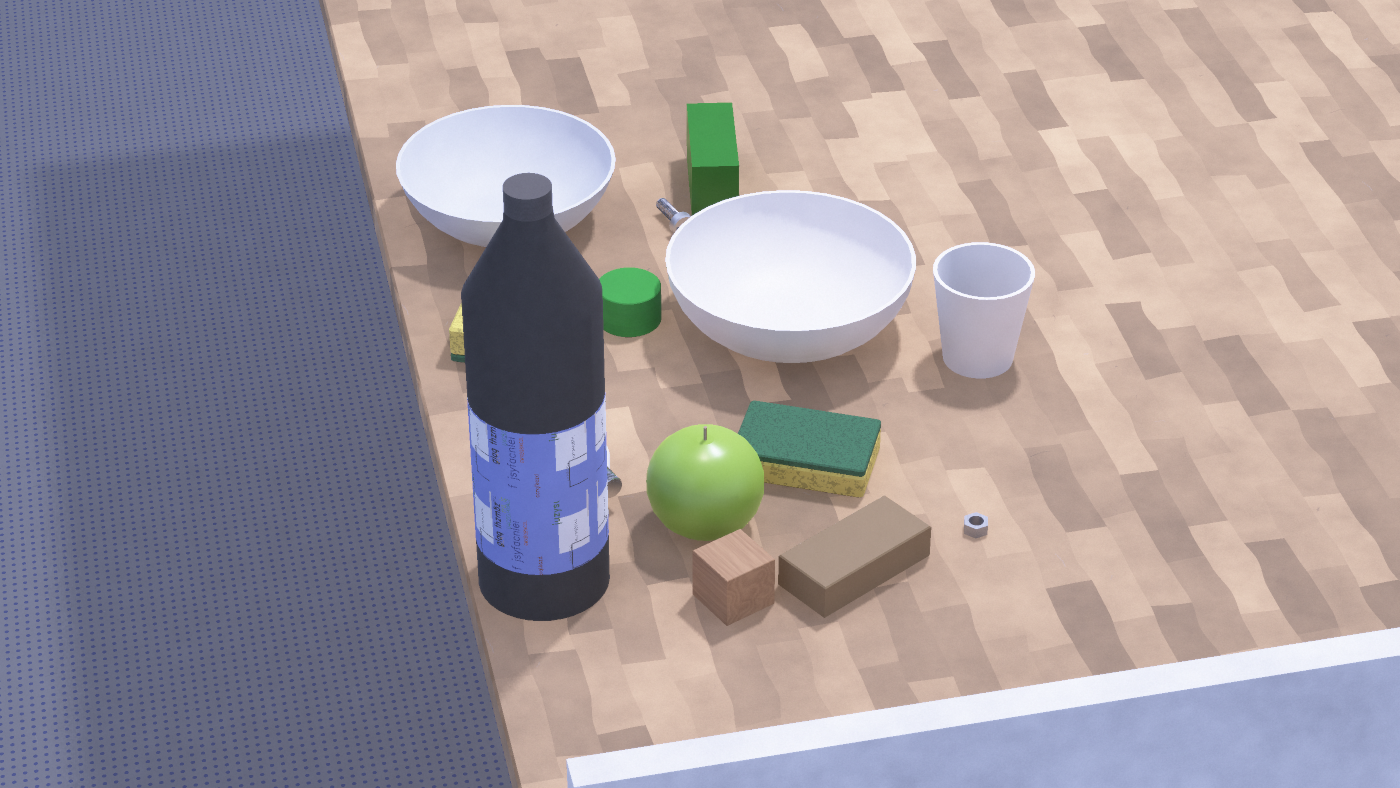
length (the sponge @ (813, 447))	0.09 m.
the cylinder z distance from camera	2.13 m.
the bottle aperture needed	0.09 m.
